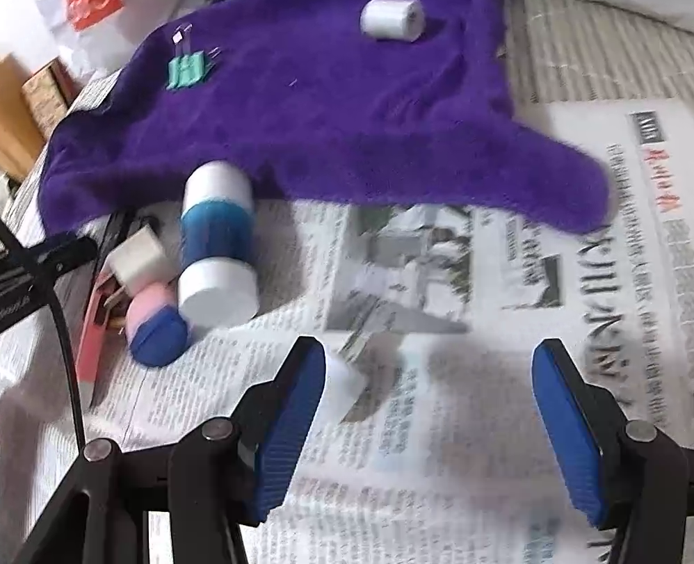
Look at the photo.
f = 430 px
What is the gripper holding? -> Nothing, it's open
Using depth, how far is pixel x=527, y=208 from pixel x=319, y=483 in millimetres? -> Best guess: 136 mm.
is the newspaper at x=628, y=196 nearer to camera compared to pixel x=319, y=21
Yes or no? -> Yes
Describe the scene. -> An open gripper with blue pads hovers over a surface covered in newspaper printed with Chinese text. A purple cloth lies across the back with a green binder clip and a small white cylinder on it. To the left are a blue and white bottle, a pink and blue rounded object, a white block and some other small items.
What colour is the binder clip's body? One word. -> Green
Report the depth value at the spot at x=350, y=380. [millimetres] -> 154 mm from the camera.
